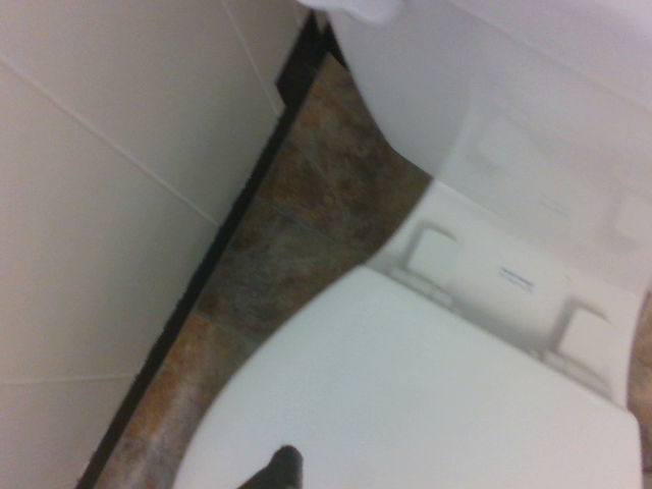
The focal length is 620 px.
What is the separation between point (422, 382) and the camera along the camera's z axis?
49.7cm

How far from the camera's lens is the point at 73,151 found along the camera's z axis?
0.47 meters

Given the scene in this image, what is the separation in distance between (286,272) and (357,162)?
0.606 ft

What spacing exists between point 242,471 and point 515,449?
0.698 feet

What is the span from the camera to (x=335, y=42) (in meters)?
0.82

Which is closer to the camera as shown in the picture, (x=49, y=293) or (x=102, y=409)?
(x=49, y=293)

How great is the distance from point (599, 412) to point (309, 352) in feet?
0.76

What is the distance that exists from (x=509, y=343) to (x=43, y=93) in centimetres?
40.5

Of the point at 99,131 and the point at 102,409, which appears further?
the point at 102,409

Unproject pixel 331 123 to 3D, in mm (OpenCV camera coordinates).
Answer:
(6, -162, 874)

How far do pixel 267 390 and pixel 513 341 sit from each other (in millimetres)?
211

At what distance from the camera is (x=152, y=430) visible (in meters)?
0.82

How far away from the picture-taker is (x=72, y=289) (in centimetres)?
55.2

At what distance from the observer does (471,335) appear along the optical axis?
50.3cm

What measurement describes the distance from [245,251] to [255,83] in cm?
25.8

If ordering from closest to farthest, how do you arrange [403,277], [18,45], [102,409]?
[18,45] < [403,277] < [102,409]

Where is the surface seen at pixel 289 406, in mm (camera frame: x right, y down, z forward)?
(-30, 136, 500)

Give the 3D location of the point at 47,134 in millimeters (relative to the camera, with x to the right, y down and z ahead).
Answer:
(-198, -73, 442)

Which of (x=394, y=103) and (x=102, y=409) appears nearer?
(x=394, y=103)

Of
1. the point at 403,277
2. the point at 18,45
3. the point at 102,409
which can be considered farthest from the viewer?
the point at 102,409

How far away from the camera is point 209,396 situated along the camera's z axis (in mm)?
829

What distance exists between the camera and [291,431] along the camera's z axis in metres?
0.50

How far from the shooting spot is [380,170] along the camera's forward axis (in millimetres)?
871
